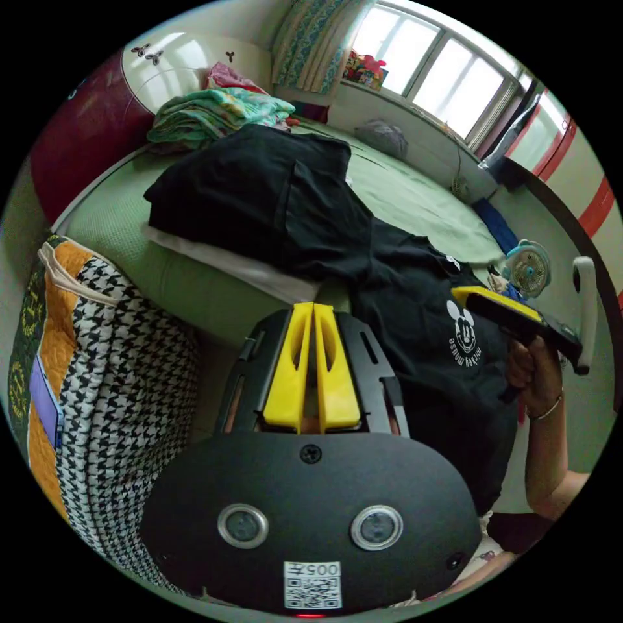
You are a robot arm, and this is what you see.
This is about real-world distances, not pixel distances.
[request] The point at (x=409, y=350) to the point at (x=419, y=374), how far?
[reply] Roughly 5.1 cm.
[request] Is it the point at (x=259, y=158) or the point at (x=416, y=341) that's closer to the camera?
[reply] The point at (x=259, y=158).
[request] Is the point at (x=185, y=268) further back in the scene than the point at (x=389, y=252)?
[reply] No.
[request] Distance of the point at (x=409, y=350) from the lens?
[reply] Roughly 30.1 cm.
[request] Estimate the distance that separates the point at (x=389, y=252) and the point at (x=416, y=341).
[reply] Roughly 18.9 cm.
